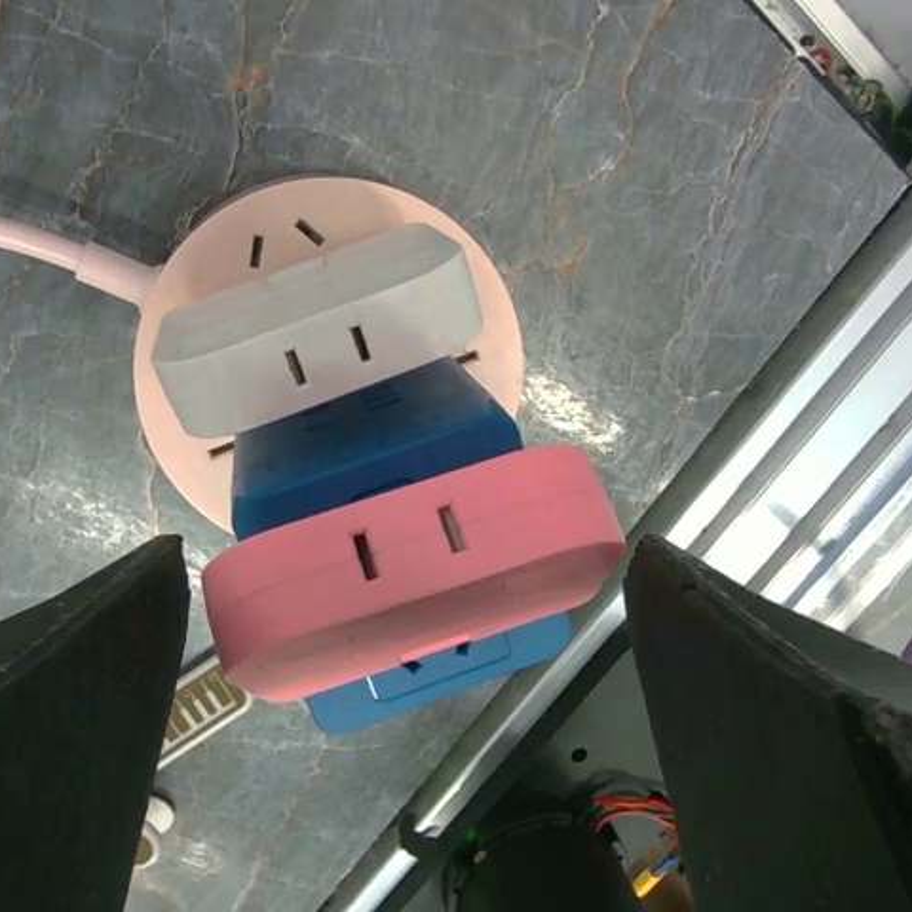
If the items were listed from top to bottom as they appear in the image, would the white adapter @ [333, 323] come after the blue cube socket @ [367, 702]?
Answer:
No
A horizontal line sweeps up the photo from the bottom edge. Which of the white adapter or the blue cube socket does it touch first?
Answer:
The blue cube socket
